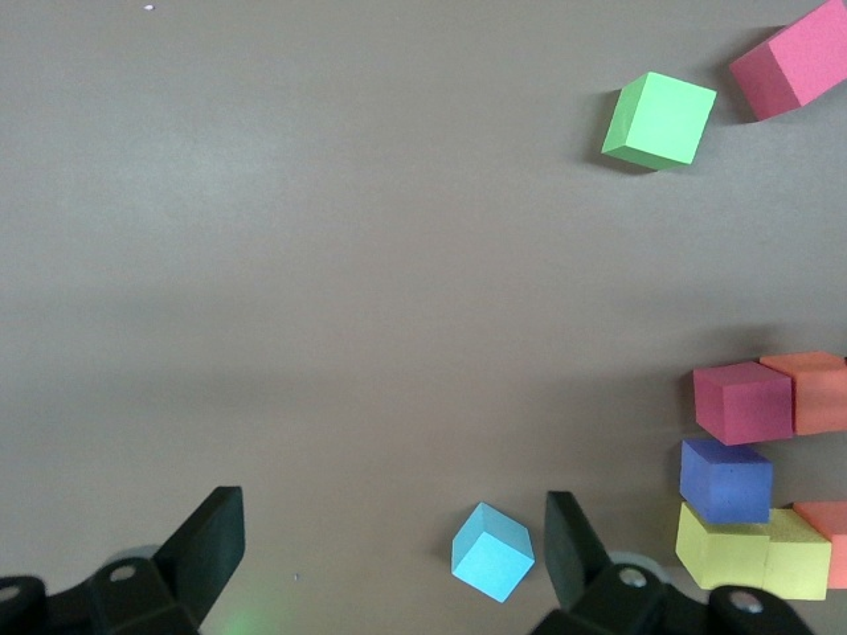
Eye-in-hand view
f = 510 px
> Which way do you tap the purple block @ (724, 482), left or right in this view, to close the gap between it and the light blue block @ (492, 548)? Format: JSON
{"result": "left"}
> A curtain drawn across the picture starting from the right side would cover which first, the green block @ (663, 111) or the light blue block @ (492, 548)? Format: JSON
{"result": "the green block"}
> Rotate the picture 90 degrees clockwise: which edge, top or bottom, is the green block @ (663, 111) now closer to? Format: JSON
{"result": "bottom"}
